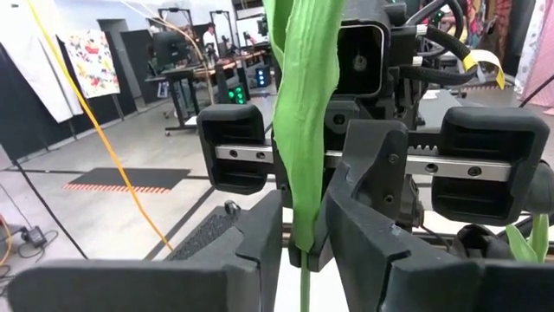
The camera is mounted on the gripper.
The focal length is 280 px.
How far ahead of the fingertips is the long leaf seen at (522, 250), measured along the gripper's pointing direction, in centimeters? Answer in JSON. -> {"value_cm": 11}
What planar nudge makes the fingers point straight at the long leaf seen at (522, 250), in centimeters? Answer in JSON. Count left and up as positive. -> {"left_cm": -21, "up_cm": -11}
